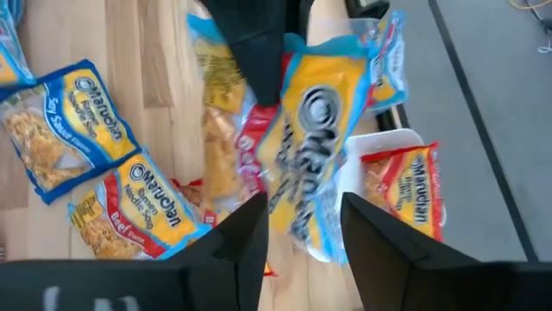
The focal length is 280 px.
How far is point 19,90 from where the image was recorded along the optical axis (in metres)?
0.320

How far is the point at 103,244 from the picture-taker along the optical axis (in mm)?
288

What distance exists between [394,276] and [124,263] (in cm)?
5.7

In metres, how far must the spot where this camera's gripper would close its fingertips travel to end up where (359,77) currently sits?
0.061

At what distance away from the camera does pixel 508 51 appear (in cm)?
188.7

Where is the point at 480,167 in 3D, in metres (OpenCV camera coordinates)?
(1.134, 0.059, 1.549)

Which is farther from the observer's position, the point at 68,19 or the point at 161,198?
the point at 68,19

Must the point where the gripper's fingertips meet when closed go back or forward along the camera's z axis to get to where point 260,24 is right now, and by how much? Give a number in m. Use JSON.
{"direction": "forward", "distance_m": 0.020}

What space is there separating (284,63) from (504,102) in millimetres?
2165

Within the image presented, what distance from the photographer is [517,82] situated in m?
1.821

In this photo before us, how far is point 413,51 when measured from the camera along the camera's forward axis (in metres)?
1.672

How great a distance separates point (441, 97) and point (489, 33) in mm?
745

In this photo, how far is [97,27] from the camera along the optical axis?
0.395 metres

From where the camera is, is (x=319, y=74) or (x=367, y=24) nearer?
(x=319, y=74)

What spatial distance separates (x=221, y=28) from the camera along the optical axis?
0.137 meters

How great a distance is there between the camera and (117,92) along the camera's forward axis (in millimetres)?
379

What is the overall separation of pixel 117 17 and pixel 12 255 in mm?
335

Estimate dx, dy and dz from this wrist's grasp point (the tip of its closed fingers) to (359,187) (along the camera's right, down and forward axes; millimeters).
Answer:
(109, 28, 307)

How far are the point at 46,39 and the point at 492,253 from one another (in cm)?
186.8

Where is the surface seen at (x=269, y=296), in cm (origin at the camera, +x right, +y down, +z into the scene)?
(-1.2, 18.2, 36.0)

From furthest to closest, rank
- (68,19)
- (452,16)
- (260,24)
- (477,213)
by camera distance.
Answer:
1. (452,16)
2. (477,213)
3. (68,19)
4. (260,24)

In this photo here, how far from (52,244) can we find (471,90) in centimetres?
206.6

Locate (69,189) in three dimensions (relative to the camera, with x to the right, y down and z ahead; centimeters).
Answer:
(-24.7, 3.9, 32.4)

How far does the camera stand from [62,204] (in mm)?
330

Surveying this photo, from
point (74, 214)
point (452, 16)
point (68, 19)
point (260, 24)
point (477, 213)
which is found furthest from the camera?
point (452, 16)

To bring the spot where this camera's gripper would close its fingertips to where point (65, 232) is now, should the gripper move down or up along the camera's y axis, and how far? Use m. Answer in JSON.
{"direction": "down", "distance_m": 0.071}
